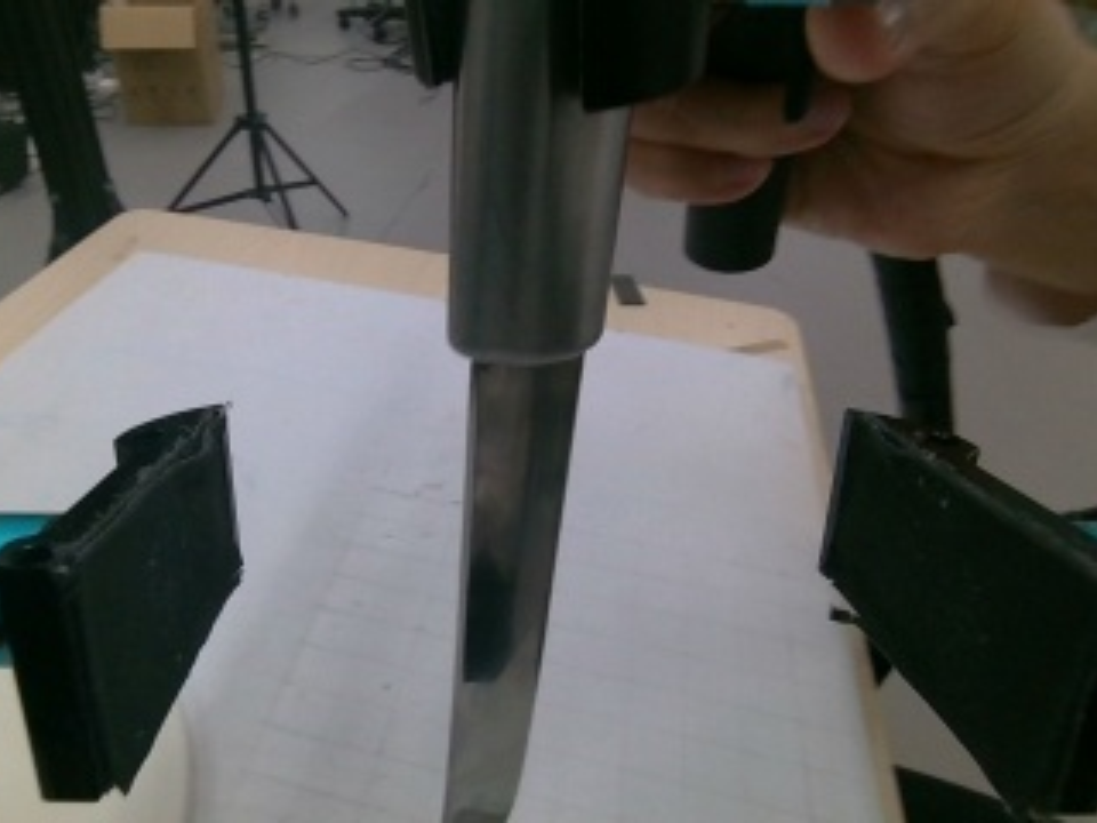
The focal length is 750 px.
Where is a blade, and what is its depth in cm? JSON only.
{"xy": [522, 396], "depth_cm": 8.9}
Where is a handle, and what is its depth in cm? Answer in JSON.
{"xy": [755, 42], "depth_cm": 15.2}
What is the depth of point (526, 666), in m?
0.11
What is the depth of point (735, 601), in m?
0.36
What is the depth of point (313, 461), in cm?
41.8
